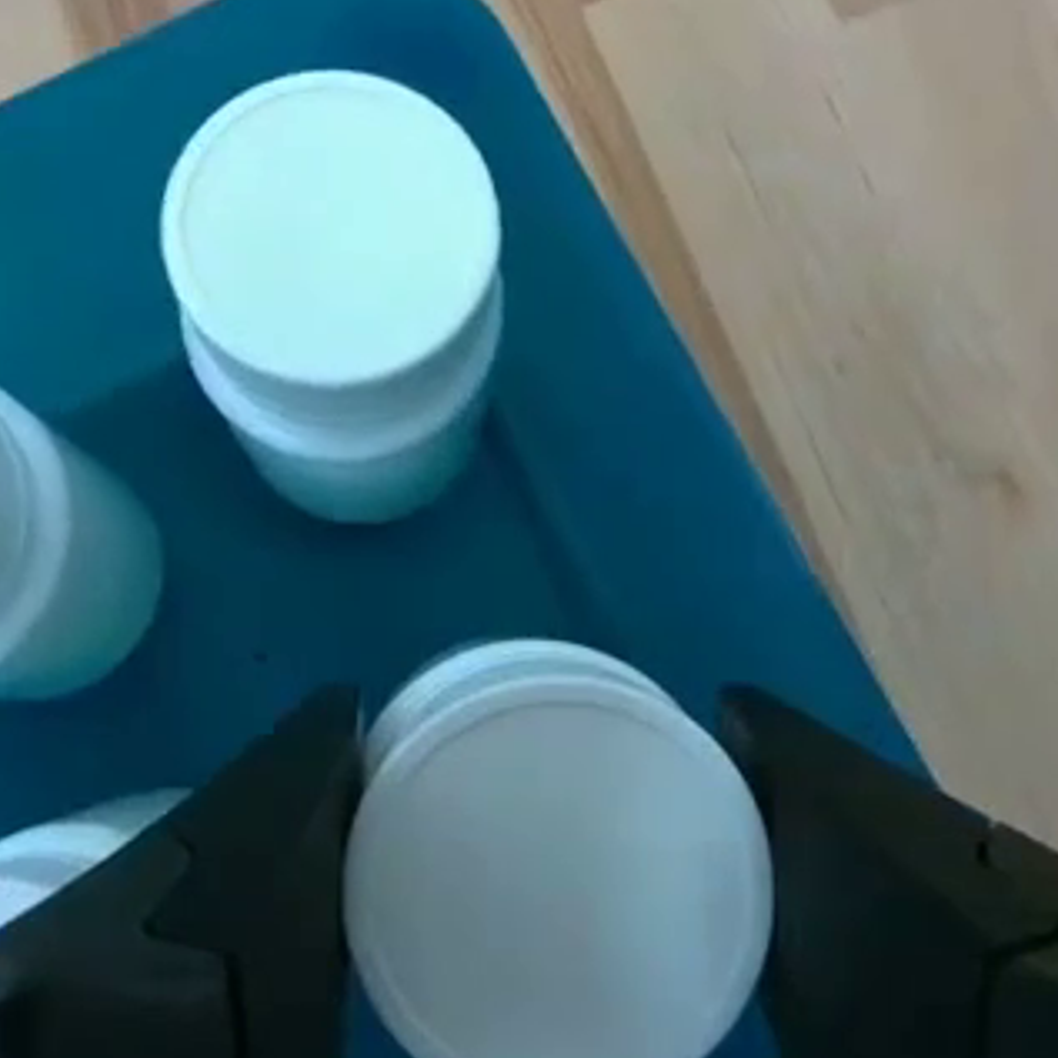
Check which of the round cap located at [335, 211] and the white bottle cap located at [555, 852] is farther from the camera.
Answer:
round cap
Before I do anything, I need to know how wide the round cap located at [335, 211] is. Give it in inches. Just the number.
Answer:
1.3
